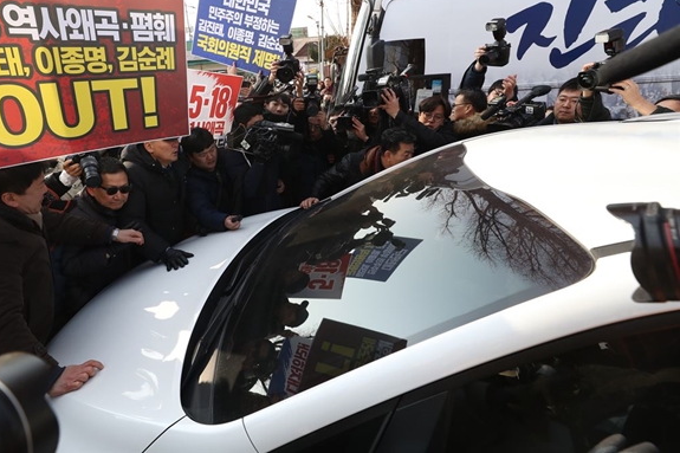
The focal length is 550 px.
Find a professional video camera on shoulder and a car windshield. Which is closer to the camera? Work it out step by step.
Professional video camera on shoulder: pixel (375, 88), depth ≈ 331.2 cm
Car windshield: pixel (370, 284), depth ≈ 133.6 cm
Comparison: 133.6 < 331.2
Answer: car windshield
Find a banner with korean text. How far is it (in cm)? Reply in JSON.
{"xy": [241, 25], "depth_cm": 454.0}
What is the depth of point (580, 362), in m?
1.09
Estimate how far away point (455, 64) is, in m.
3.90
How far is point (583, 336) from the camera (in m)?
1.05
